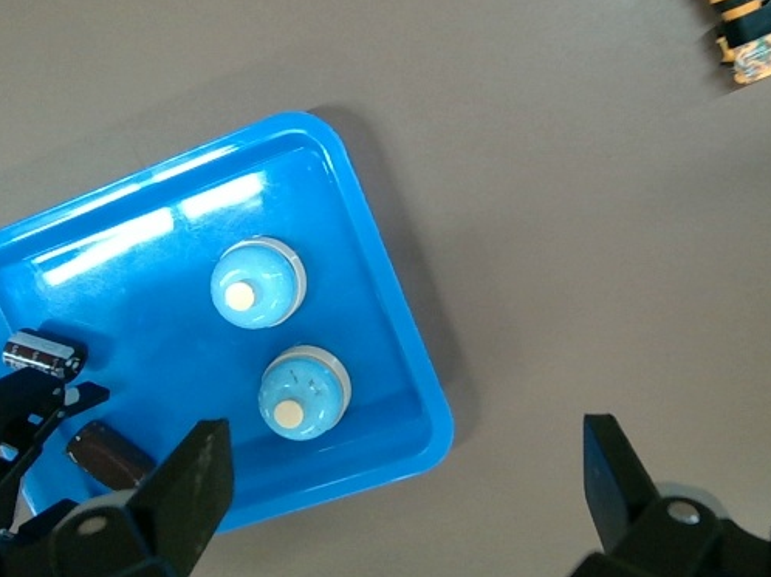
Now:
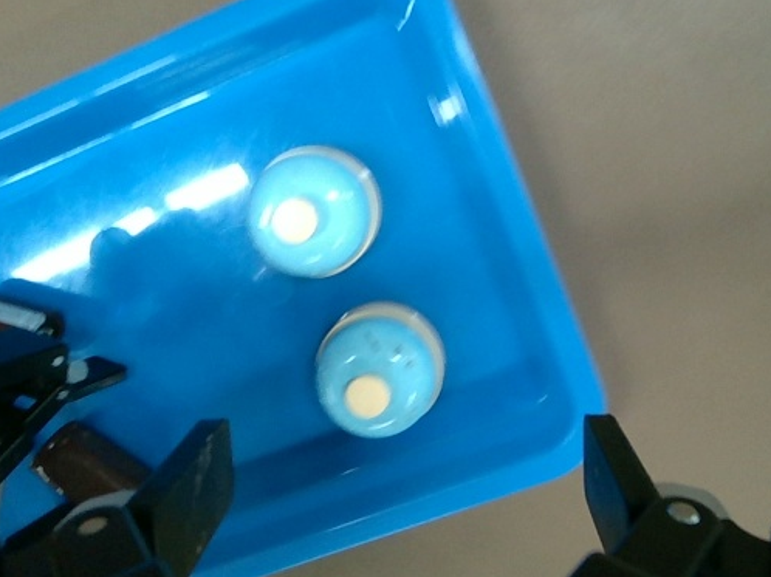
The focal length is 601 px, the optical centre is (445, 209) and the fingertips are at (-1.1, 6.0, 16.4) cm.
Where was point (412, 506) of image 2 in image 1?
[330, 486]
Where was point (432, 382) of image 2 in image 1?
[339, 402]
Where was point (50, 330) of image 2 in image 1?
[77, 358]
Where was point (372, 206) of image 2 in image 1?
[299, 278]
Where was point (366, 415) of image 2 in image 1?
[289, 426]
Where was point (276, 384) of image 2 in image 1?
[233, 399]
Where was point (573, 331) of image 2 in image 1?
[429, 375]
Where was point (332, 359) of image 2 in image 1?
[268, 386]
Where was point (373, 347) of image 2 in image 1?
[294, 379]
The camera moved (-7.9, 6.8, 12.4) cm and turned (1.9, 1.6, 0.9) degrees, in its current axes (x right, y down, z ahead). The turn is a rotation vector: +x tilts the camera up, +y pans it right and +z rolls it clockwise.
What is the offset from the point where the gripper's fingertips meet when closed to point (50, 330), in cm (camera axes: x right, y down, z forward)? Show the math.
Match in image 1: (77, 358)
Lens distortion: small
With the camera's turn undone = (77, 358) rotated by (-1.9, -1.6, -0.9) degrees = (53, 388)
Parallax in y = 388 − 330 = 58 px
Pixels from centre = 388 − 209 = 179 px
Depth = (focal length × move down − pixels from centre × move ahead) / parallax = (601 × 6.8 − 179 × 12.4) / 58 = (4086.8 − 2219.6) / 58 = 1867.2 / 58 = 32.2 cm
Right of the camera ≈ -21.5 cm
Down from the camera ≈ 6.6 cm
Offset = (right, down, depth) − fingertips = (-21.5, 6.6, 32.2) − (-1.1, 6.0, 16.4) = (-20.4, 0.6, 15.8) cm
Would closing now pinch that exact spot? no
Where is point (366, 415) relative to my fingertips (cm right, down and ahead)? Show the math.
Match in image 1: (289, 426)
Lens distortion: small
With the camera's turn undone = (289, 426) rotated by (-1.9, -1.6, -0.9) degrees = (272, 453)
Parallax in x = 272 − 366 = -94 px
Pixels from centre = 272 − 445 = -173 px
Depth = (focal length × move right − pixels from centre × move ahead) / parallax = (601 × (-7.9) − (-173) × 12.4) / (-94) = (-4747.9 − (-2145.2)) / (-94) = -2602.7 / (-94) = 27.7 cm
Right of the camera = (x − centre x) × depth / focal length = (366 − 445) × 27.7 / 601 = -3.6 cm
Down from the camera = (y − centre y) × depth / focal length = (415 − 209) × 27.7 / 601 = 9.5 cm
Offset = (right, down, depth) − fingertips = (-3.6, 9.5, 27.7) − (-1.1, 6.0, 16.4) = (-2.5, 3.5, 11.3) cm
Would closing now pinch that exact spot? no
